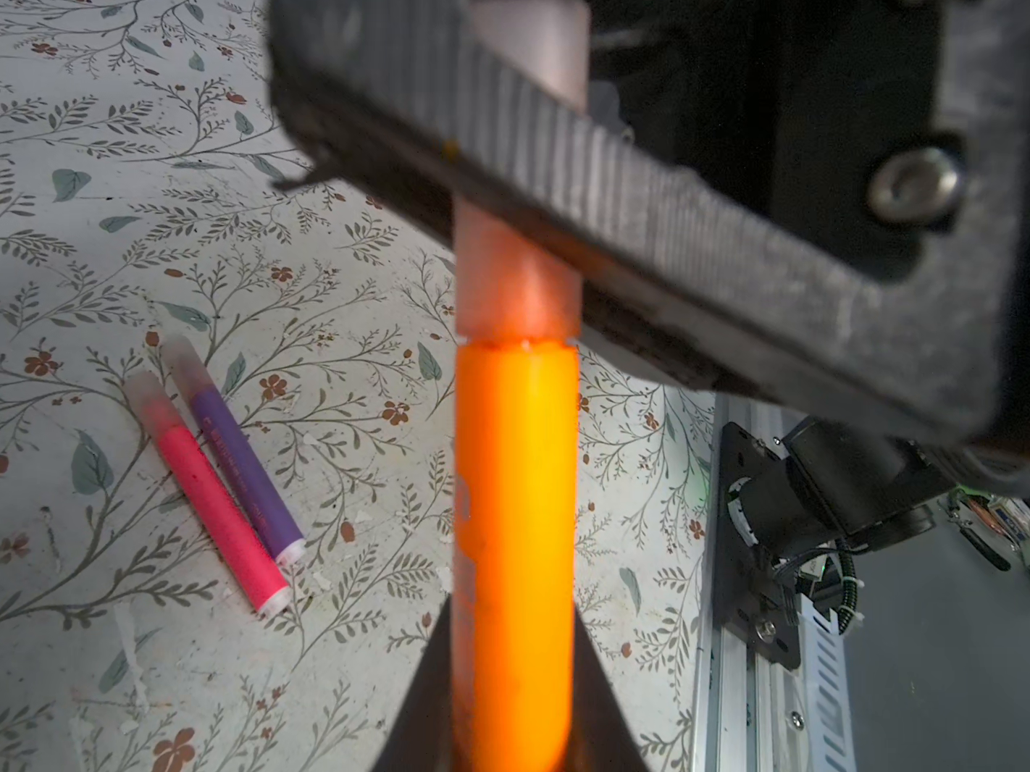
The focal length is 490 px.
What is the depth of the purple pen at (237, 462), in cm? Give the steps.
Physical size ~ 13.5 cm
Edges: (167, 340), (295, 561)
Size in pixels = sqrt((295 - 167)**2 + (561 - 340)**2) = 255 px
Depth = focal length * physical size / size in pixels = 490 * 13.5 / 255 = 25.9 cm
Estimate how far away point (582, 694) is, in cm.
6.1
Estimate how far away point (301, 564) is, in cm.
24.6
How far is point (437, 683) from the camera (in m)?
0.06
